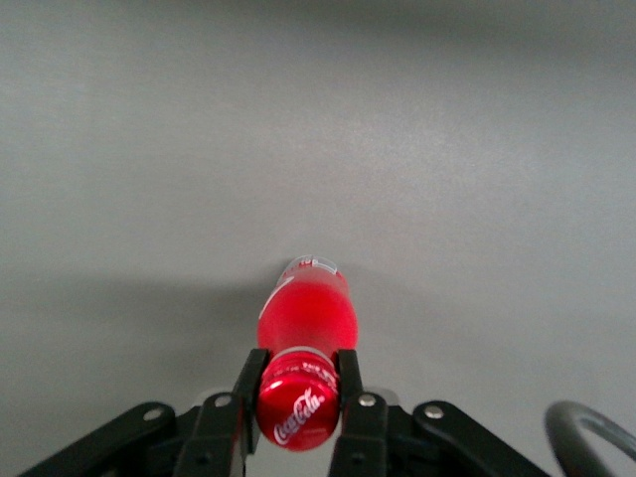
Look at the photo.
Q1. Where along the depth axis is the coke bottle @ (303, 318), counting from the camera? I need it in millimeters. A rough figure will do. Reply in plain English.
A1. Maybe 168 millimeters.

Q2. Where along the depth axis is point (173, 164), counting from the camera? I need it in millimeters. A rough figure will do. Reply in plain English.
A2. Maybe 309 millimeters.

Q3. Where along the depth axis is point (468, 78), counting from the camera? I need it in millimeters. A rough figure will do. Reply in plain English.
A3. Maybe 312 millimeters.

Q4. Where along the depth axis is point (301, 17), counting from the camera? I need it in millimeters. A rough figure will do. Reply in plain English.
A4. Maybe 303 millimeters.

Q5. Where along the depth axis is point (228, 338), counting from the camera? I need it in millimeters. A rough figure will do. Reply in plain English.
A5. Maybe 322 millimeters.

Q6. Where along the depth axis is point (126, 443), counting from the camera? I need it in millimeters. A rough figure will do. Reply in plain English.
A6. Maybe 92 millimeters.

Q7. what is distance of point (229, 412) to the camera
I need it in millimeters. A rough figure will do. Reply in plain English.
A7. Depth: 104 millimeters.

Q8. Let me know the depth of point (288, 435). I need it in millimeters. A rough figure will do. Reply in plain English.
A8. Roughly 121 millimeters.

